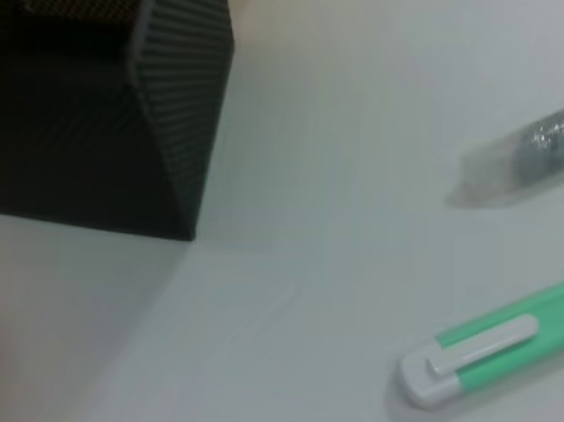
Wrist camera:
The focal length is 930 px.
Give me the depth of the surface at (x=443, y=86).
Answer:
30.2 cm
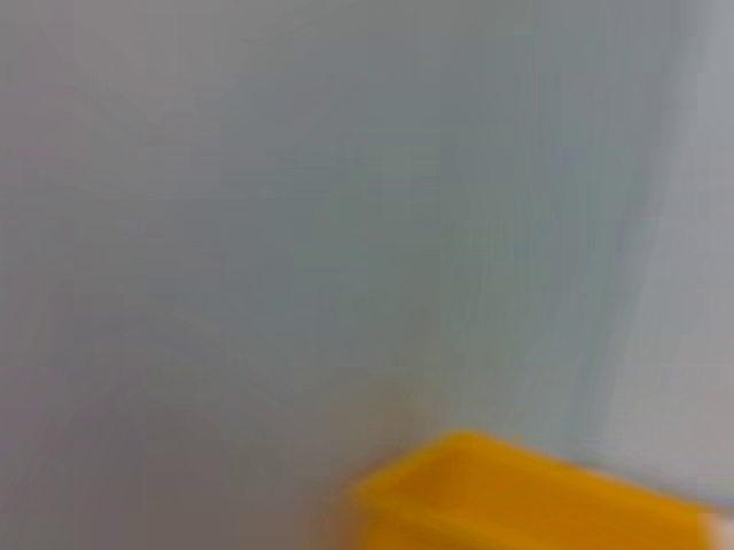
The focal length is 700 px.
Give me the depth of the surface at (x=217, y=448).
Answer:
32.0 cm
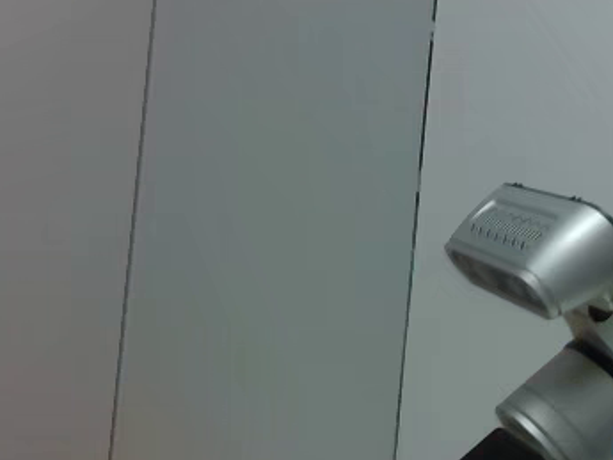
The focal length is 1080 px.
Give me the depth of the surface at (x=73, y=361).
Answer:
63.6 cm
